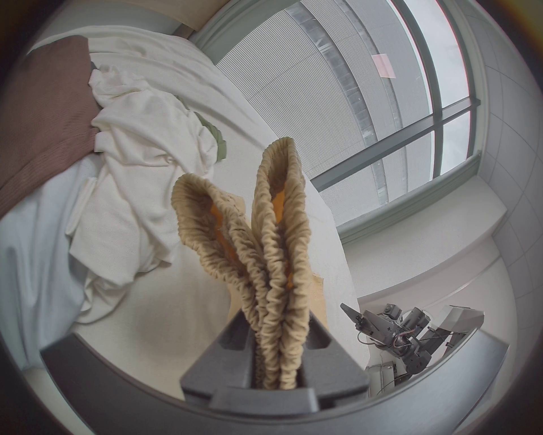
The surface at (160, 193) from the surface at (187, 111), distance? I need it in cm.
Approximately 18.8 cm.
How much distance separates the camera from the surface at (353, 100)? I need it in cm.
Roughly 87.0 cm from the viewpoint.
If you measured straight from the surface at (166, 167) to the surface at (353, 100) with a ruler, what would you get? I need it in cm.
~138.3 cm
